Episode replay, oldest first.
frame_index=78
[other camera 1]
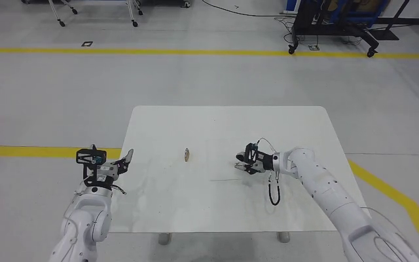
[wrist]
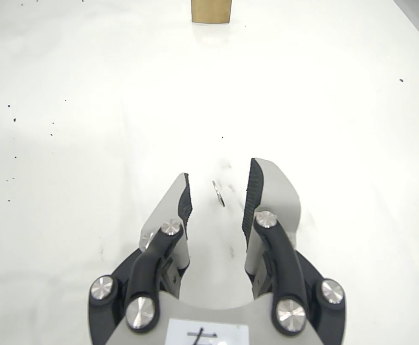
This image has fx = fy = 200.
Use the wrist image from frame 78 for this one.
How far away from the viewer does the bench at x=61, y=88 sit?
Around 201 mm.

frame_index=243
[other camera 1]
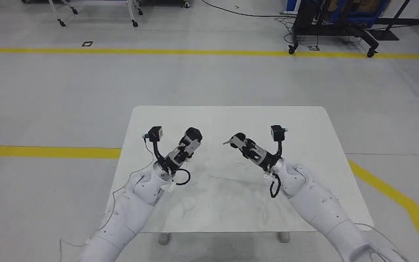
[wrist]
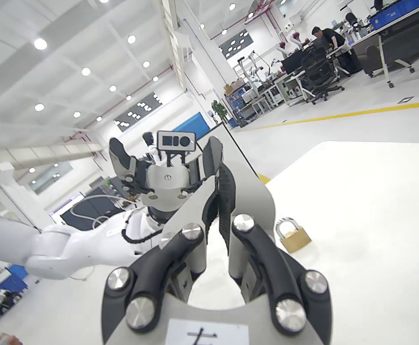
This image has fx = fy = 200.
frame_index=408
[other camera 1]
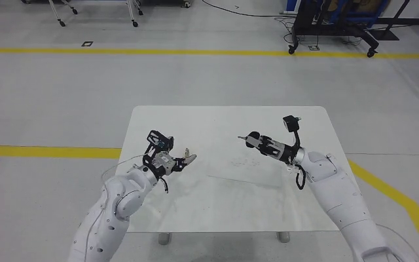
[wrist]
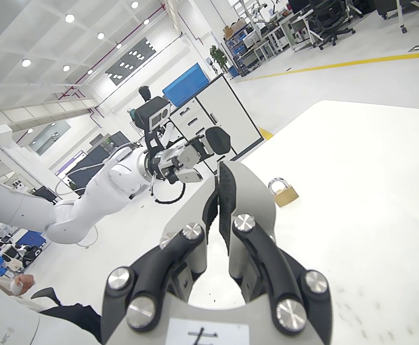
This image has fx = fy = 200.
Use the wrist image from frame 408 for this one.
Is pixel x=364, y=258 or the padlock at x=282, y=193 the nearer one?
Pixel x=364, y=258.

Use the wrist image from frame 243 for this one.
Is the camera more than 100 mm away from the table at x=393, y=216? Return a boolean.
True

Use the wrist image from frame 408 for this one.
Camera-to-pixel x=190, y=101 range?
Around 2195 mm.

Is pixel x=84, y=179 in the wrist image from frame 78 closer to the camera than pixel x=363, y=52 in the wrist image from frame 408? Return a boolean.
True

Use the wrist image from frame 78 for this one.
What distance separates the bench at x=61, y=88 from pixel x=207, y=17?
Around 180 mm.

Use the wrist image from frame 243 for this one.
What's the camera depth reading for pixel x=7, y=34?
Around 2337 mm.

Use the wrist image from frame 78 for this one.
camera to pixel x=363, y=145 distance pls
Around 184 mm.

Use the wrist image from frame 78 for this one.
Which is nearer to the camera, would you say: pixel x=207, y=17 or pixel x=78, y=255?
Pixel x=78, y=255.

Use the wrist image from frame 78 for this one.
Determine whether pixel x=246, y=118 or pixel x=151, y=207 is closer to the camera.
Pixel x=151, y=207.

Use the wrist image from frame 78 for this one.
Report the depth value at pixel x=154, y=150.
Around 179 mm.

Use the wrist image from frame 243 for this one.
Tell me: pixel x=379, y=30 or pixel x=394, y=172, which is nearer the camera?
Pixel x=394, y=172.

